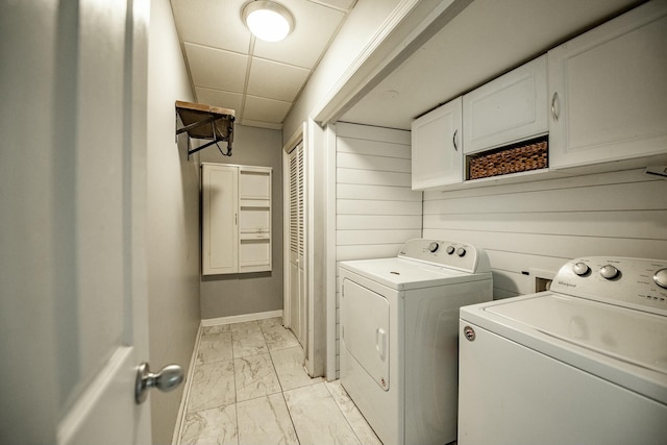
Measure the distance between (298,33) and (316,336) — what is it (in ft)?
7.36

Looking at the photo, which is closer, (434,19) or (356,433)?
(434,19)

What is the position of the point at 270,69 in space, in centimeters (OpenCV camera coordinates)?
(-52, -127, 211)

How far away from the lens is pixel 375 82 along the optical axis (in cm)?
146

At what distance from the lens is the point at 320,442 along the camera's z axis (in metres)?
1.53

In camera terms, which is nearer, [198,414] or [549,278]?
[549,278]

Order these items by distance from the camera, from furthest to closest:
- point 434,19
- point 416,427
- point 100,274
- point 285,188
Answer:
point 285,188, point 416,427, point 434,19, point 100,274

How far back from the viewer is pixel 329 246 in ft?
6.81

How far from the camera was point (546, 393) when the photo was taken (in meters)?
0.83

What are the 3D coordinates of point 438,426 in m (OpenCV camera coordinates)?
(0.61, 1.19, 1.48)

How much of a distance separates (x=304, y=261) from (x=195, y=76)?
189 centimetres

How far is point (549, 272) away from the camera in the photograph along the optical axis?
146 centimetres

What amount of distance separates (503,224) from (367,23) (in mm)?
1494

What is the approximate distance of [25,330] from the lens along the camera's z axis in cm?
26

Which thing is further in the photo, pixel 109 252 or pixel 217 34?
pixel 217 34

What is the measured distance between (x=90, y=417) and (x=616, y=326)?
1461 mm

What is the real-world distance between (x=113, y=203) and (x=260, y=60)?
6.46 feet

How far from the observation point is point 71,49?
358 millimetres

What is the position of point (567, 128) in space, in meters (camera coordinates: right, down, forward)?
(1.08, -0.43, 1.17)

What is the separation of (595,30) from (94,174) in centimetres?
177

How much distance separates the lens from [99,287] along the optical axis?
42cm

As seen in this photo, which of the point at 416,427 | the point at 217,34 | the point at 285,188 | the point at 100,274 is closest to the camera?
the point at 100,274

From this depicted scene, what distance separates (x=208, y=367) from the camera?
2285 millimetres
